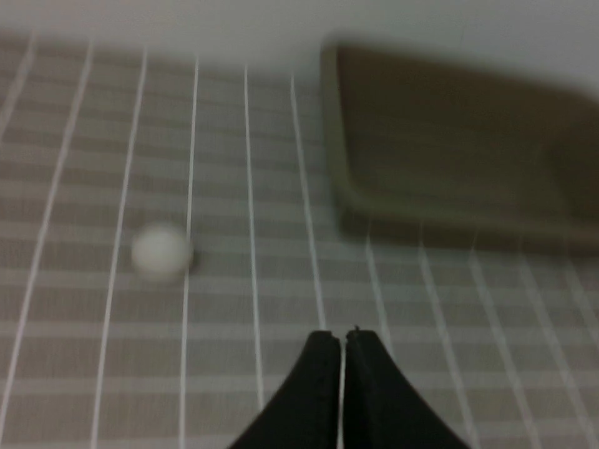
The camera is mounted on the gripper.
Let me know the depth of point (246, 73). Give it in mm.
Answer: 637 mm
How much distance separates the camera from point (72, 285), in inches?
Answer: 16.3 in
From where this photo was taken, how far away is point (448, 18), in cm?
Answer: 59.4 cm
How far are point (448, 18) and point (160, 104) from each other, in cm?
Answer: 31.4 cm
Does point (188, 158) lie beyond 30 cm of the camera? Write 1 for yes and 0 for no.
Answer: 1
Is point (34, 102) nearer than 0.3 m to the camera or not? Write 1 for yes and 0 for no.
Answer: 0
